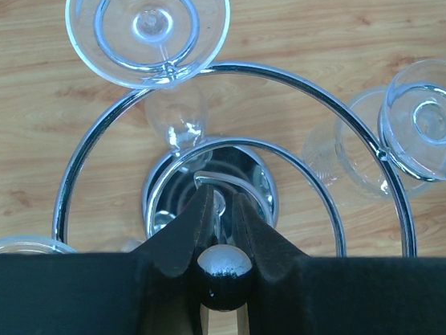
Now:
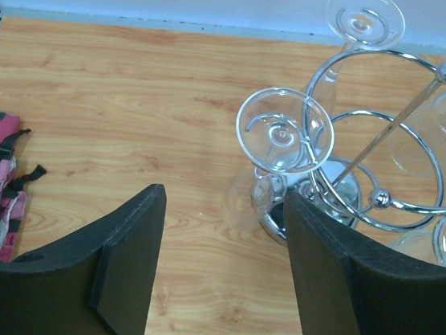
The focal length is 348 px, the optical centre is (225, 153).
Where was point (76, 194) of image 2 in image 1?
out of view
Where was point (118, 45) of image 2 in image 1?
out of view
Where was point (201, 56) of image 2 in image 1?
[53, 25]
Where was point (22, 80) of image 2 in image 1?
out of view
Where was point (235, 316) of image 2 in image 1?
out of view
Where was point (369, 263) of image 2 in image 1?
on the gripper
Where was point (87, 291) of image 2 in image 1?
on the gripper
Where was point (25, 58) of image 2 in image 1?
out of view
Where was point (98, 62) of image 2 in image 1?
out of view
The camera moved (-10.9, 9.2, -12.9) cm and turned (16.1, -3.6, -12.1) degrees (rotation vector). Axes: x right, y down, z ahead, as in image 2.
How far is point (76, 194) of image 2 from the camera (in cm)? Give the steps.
In image 1: out of view, so can't triangulate
Depth ≈ 46.1 cm
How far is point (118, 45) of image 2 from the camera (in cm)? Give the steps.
In image 1: out of view, so can't triangulate
Depth ≈ 56.3 cm
